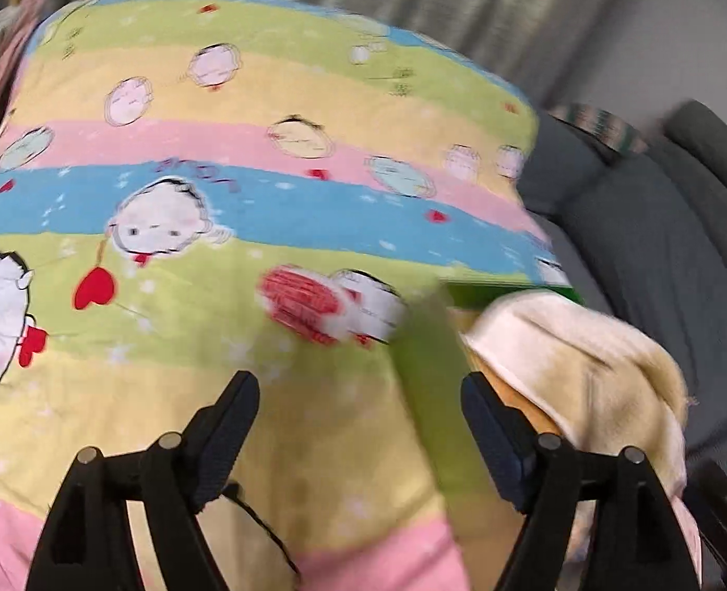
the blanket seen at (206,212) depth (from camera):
26.2 centimetres
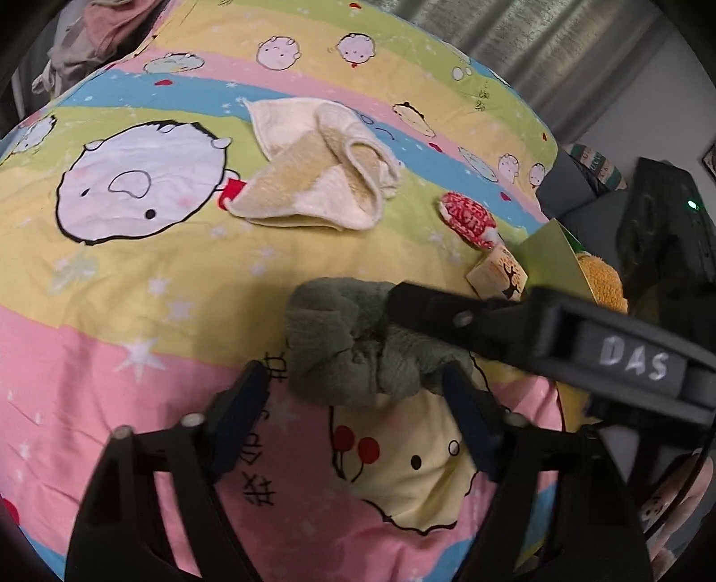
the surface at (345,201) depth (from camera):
16.2 centimetres
